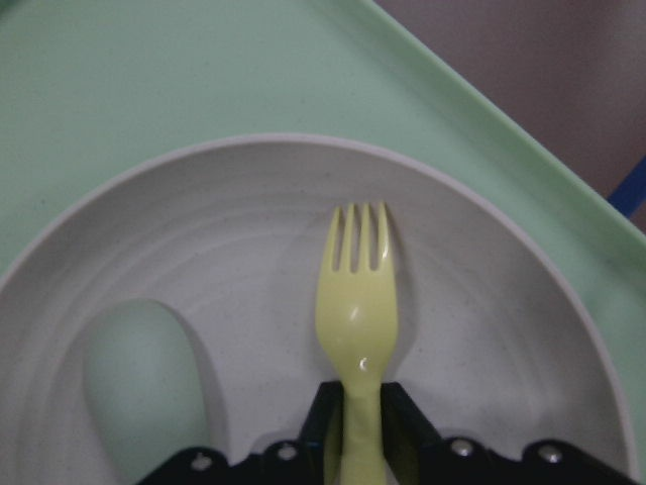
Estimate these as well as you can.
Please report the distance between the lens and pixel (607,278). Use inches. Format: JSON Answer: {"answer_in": 6.4}
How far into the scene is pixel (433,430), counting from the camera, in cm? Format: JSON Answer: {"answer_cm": 12.2}
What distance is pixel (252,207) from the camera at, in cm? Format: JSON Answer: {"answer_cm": 15.2}
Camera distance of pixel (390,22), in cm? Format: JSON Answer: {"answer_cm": 16.9}
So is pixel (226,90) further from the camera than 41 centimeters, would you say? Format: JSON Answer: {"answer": false}
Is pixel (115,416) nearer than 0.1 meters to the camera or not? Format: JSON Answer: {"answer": false}
